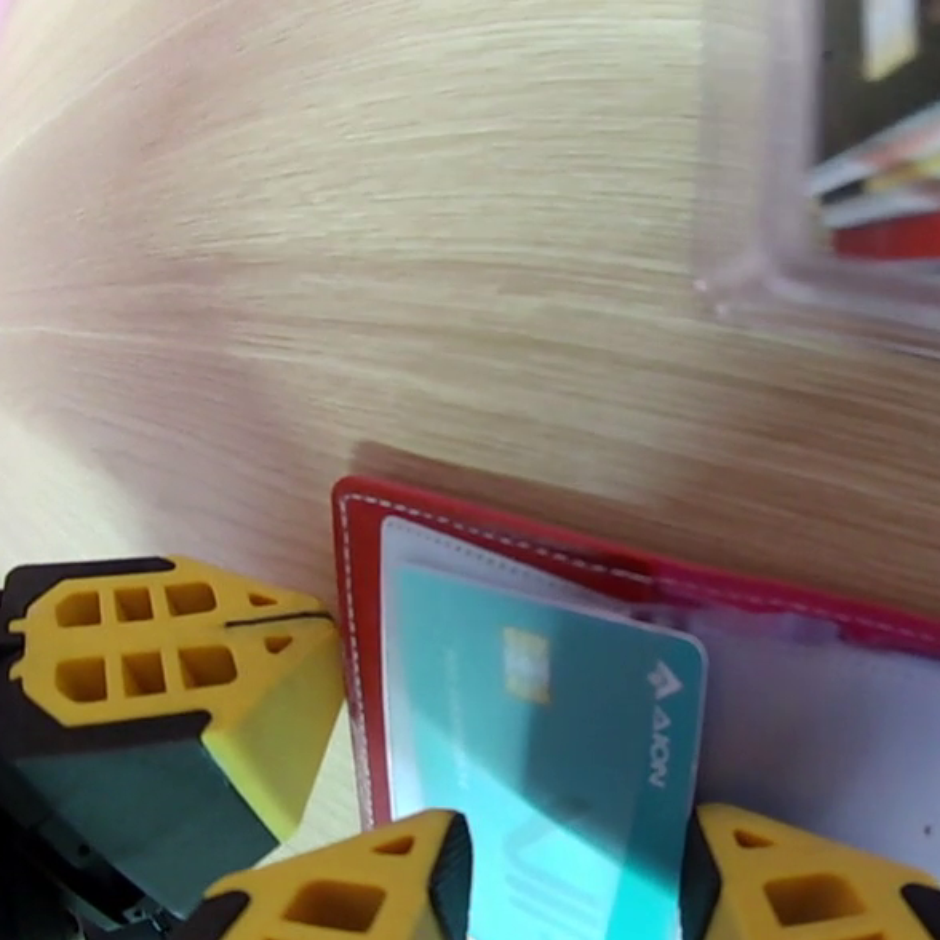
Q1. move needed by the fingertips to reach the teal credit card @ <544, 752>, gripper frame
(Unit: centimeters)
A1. left 0.5 cm, up 0.7 cm and forward 1.1 cm

